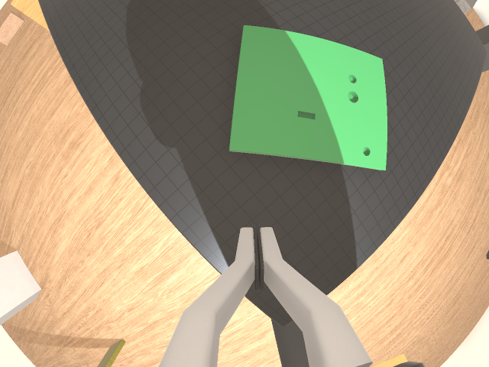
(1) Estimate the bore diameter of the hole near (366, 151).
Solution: 8 mm
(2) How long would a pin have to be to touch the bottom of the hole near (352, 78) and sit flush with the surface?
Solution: 5 mm
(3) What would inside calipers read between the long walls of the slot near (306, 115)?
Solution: 5 mm
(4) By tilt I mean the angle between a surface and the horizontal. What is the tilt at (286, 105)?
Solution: 0°
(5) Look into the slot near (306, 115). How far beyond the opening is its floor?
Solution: 8 mm
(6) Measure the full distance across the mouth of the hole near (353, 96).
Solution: 12 mm
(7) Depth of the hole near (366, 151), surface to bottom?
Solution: 6 mm
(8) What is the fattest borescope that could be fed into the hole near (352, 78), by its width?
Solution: 9 mm
